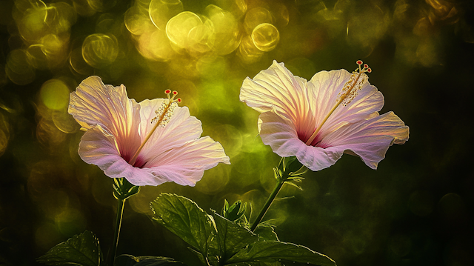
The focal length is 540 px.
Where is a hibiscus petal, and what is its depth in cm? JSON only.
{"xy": [112, 158], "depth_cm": 32.0}
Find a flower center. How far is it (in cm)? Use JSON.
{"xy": [346, 93], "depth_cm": 37.6}
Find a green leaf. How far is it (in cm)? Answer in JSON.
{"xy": [184, 220], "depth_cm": 34.6}
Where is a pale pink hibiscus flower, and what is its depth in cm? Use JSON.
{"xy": [323, 115], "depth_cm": 38.5}
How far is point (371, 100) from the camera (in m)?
0.388
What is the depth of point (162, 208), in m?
0.346
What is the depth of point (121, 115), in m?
0.362
